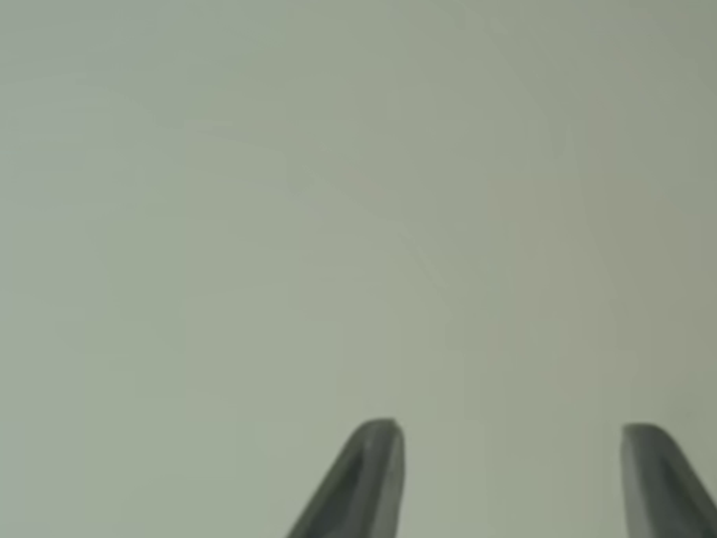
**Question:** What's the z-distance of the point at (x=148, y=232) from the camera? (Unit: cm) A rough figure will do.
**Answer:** 80 cm

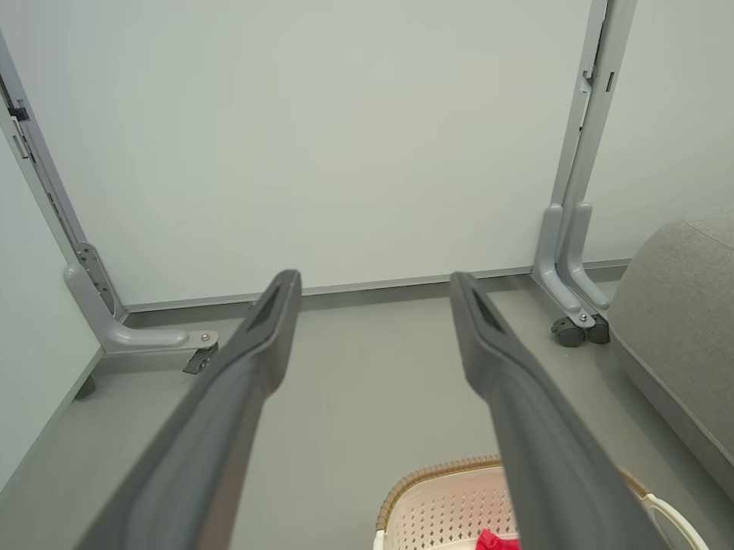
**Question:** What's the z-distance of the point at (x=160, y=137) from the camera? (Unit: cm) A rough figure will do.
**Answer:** 63 cm

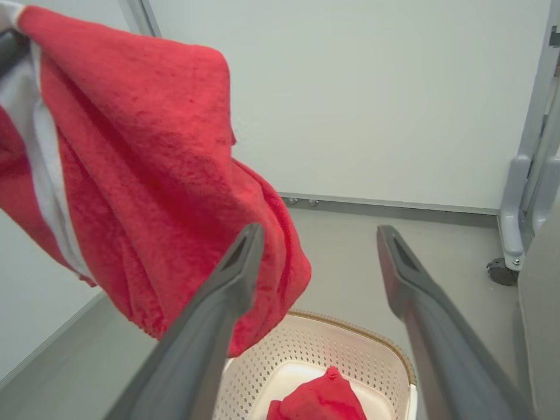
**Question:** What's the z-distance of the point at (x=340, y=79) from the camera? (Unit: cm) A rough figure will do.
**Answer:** 70 cm

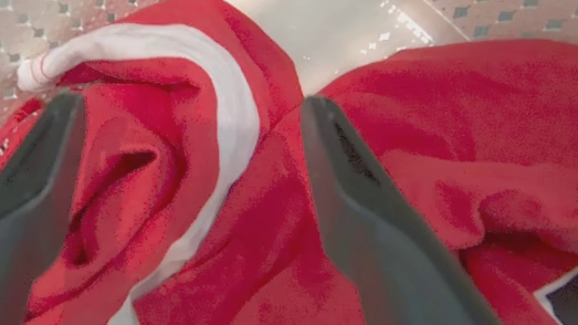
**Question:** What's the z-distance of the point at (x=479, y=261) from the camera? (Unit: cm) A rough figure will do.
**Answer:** 20 cm

